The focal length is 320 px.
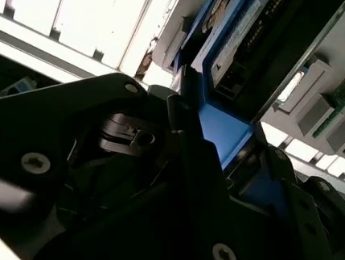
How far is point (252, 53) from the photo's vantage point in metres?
0.125

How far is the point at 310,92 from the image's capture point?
0.879 ft

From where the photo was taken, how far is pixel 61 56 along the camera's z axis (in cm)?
28.4

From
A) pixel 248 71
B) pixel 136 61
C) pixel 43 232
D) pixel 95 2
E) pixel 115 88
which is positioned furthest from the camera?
pixel 136 61

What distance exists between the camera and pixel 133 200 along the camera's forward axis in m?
0.079

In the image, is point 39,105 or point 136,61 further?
point 136,61

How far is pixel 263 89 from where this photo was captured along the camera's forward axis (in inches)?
5.02

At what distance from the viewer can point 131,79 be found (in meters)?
0.117

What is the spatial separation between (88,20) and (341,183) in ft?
0.988

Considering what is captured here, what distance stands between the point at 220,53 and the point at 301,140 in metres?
0.193

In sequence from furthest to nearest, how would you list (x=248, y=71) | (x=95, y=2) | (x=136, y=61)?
(x=136, y=61)
(x=95, y=2)
(x=248, y=71)

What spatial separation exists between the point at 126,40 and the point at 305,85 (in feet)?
0.518

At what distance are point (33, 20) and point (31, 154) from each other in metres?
0.236

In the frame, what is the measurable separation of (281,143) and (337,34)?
11.7cm

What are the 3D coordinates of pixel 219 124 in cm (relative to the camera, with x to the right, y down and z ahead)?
(1.9, -0.2, 12.7)

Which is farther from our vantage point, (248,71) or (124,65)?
(124,65)

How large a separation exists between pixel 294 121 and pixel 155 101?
20.6 cm

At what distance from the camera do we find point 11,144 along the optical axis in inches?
2.79

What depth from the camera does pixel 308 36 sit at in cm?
11.5

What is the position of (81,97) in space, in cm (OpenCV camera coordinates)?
(-2.7, -1.0, 9.6)

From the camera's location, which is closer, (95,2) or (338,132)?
(95,2)

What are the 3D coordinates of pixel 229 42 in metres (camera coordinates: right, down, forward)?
(0.025, -0.039, 0.139)

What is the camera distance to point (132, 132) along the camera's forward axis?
0.107 meters
